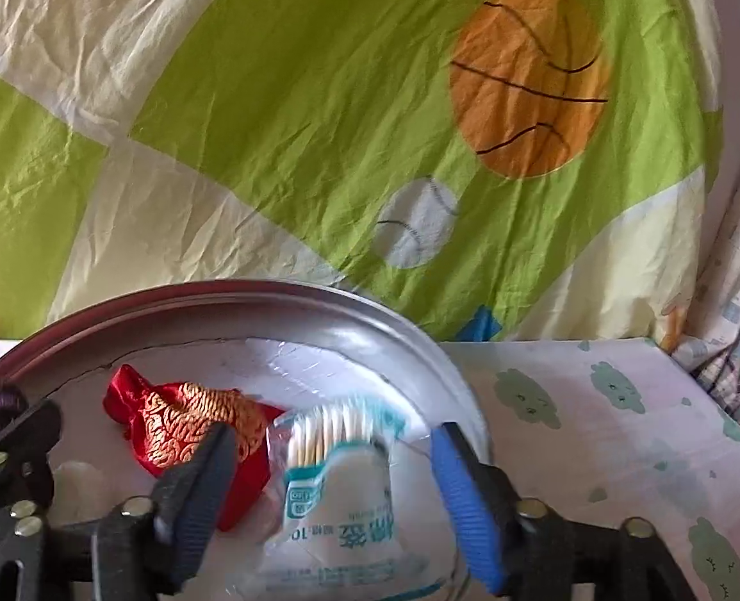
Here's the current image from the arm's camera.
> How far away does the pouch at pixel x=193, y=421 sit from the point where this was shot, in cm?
17.0 cm
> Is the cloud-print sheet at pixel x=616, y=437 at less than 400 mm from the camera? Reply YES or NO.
YES
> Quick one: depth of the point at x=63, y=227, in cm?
23.5 cm
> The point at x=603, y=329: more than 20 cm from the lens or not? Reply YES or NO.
YES
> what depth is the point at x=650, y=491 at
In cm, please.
17.5 cm
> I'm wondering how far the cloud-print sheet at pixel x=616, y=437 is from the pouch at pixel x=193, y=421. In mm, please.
263 mm
